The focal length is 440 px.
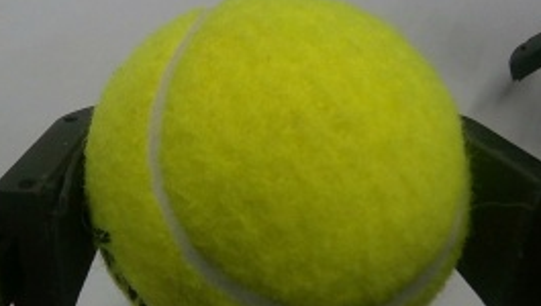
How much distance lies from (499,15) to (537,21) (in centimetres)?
3.6

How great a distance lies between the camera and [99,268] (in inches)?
7.37

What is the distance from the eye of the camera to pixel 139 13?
24.2cm

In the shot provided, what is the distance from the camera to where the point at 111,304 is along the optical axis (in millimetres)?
184

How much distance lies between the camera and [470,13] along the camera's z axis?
343 mm

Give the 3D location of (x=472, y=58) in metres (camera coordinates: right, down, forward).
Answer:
(0.140, -0.067, 0.325)

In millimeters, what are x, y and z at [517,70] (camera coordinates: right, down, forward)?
(147, -50, 284)

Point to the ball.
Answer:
(276, 180)

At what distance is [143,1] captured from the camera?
9.69 inches

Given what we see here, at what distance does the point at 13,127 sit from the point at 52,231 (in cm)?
15.8

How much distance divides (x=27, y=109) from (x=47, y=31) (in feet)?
0.15

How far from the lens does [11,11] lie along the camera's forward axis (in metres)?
0.21

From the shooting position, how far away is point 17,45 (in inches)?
8.24

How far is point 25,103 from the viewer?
20.1 centimetres

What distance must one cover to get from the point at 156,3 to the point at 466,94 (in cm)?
21.0
